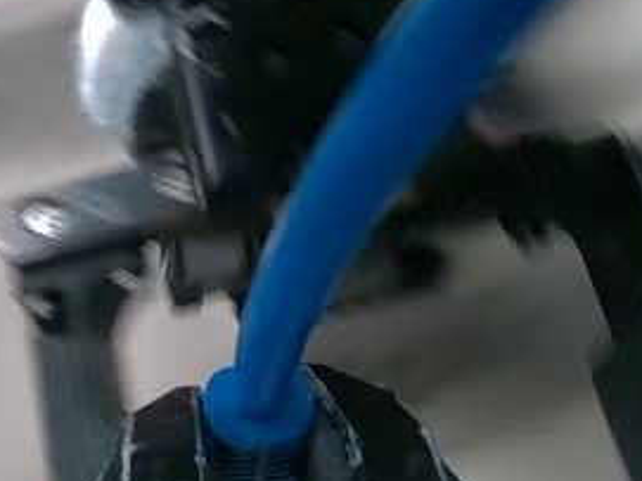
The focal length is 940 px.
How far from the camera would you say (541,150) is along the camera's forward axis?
0.133 metres

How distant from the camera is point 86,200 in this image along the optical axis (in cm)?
12.5

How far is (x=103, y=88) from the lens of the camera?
0.410ft

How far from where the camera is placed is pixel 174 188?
0.407ft

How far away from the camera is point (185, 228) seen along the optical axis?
0.124 meters

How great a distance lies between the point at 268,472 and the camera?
0.283 feet

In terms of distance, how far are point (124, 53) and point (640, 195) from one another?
0.070m

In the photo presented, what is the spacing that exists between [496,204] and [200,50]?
0.166 ft

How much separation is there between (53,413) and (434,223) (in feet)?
0.195

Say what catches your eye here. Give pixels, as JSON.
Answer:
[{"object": "blue cable", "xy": [439, 69]}]

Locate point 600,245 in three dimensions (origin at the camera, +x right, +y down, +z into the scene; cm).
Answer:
(3.8, 0.1, 13.6)

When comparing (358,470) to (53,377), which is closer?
(358,470)

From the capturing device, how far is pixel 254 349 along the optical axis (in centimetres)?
7.5

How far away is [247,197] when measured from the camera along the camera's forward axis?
0.109 m

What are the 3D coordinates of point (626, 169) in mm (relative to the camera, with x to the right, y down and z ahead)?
(40, -9, 135)
